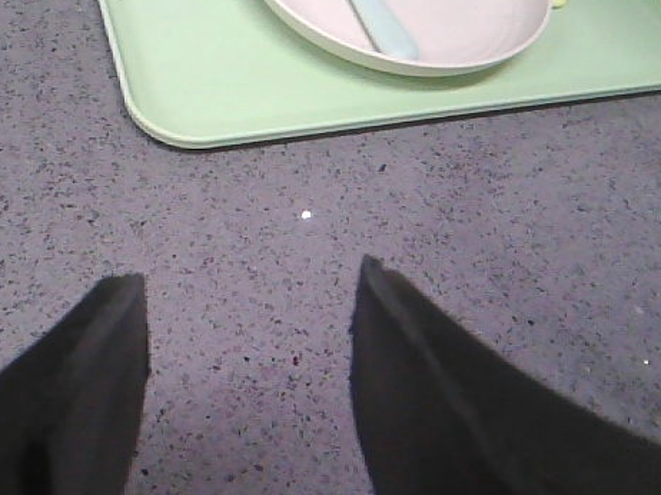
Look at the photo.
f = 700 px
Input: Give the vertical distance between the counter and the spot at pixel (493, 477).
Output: 206 millimeters.
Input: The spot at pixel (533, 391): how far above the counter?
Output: 202 millimeters.
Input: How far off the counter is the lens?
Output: 274 millimeters.
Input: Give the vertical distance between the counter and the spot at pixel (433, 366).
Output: 197 millimeters.
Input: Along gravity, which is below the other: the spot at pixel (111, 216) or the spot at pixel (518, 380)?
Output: The spot at pixel (111, 216).
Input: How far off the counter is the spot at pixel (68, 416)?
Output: 192 millimeters.
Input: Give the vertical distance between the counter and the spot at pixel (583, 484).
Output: 214 millimeters.
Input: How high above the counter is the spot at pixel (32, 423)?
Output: 196 millimeters.
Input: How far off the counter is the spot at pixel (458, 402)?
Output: 201 millimeters.
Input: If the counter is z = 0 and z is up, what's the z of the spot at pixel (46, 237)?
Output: 0 millimeters.
